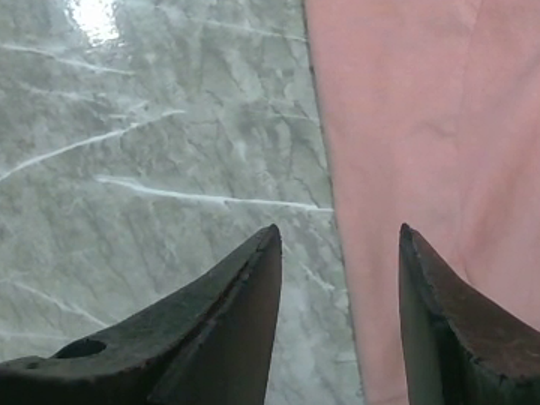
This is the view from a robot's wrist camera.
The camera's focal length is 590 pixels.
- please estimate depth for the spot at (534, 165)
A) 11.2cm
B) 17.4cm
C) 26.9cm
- C
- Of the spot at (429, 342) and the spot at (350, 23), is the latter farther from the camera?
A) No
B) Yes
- B
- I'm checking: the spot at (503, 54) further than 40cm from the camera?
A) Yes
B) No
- B
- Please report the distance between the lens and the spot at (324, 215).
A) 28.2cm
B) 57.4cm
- A
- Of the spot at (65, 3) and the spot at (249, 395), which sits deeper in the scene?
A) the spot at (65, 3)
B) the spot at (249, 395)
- A
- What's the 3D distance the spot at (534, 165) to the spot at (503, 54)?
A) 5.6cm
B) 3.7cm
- A
